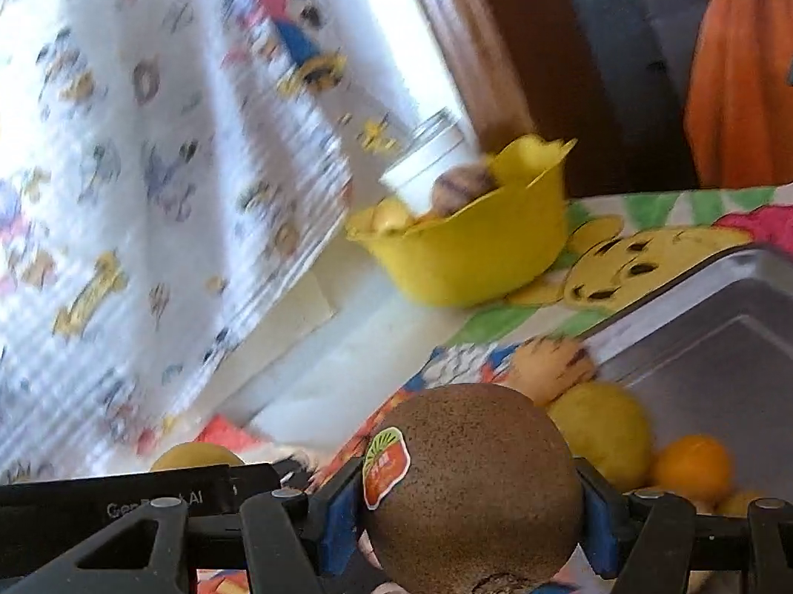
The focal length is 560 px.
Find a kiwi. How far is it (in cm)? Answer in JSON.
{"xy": [481, 519], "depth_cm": 10.5}
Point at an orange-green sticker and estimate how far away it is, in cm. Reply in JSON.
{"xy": [386, 459], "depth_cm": 11.8}
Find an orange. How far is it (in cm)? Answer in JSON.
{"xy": [694, 466], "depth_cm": 20.6}
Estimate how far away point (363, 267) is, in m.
0.57
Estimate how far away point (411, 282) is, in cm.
47.4
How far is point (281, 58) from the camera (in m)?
0.45
